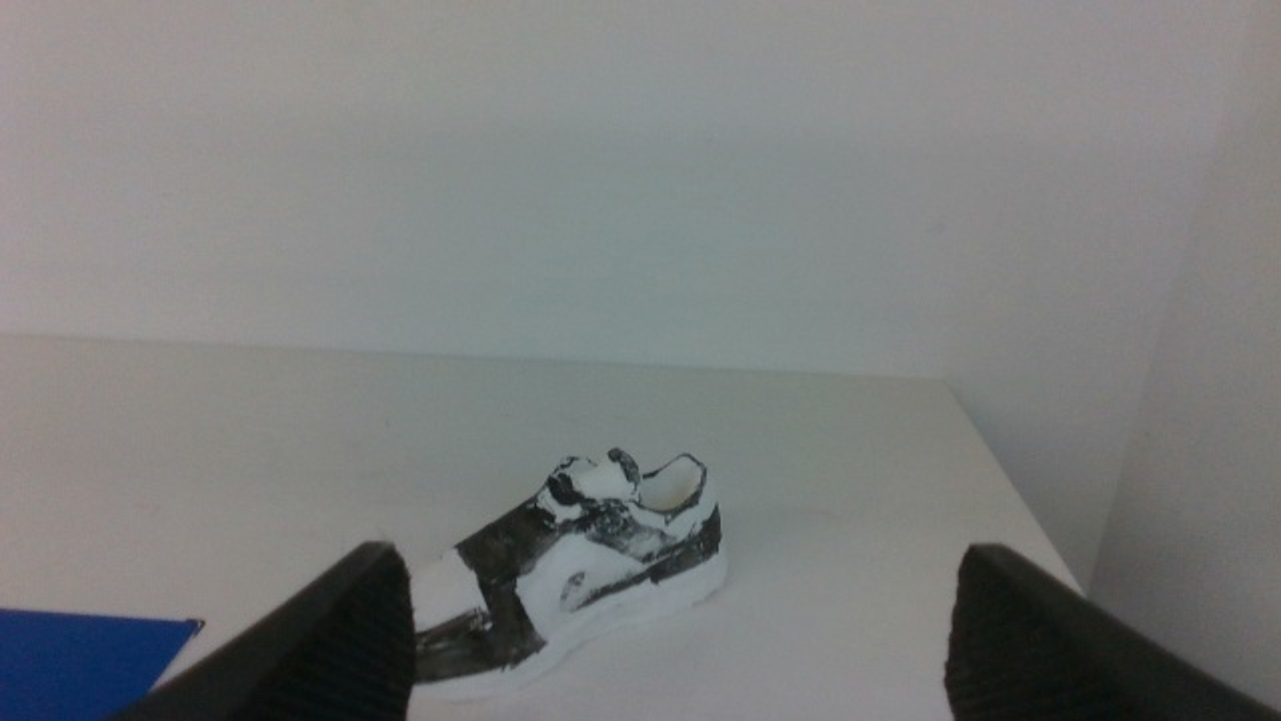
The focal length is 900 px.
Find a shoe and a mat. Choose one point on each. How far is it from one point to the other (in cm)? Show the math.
Shoe: at (581, 555), depth: about 36.0 cm
Mat: at (91, 661), depth: about 37.1 cm
Gap in the image plane: about 20.6 cm
Depth gap = 37.1 - 36.0 = 1.1 cm
Total distance = sqrt(gap in the image plane^2 + depth gap^2) = sqrt(20.6^2 + 1.1^2) = 20.6 cm
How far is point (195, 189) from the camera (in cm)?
62.3
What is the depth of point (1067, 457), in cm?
69.9
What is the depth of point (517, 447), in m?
0.56
